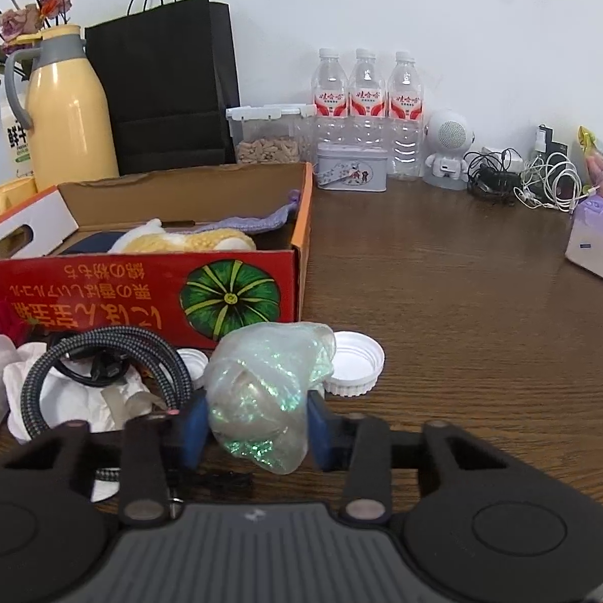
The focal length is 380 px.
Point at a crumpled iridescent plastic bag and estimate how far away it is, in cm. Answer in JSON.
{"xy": [268, 379], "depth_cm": 12.9}
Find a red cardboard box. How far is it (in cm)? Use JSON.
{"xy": [114, 293], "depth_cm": 22.2}
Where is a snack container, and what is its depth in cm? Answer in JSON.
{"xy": [268, 134], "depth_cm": 50.4}
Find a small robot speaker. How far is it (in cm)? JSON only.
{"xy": [449, 146], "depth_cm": 51.4}
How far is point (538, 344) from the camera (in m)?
0.214
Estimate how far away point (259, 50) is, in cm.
54.2
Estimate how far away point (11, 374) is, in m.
0.188
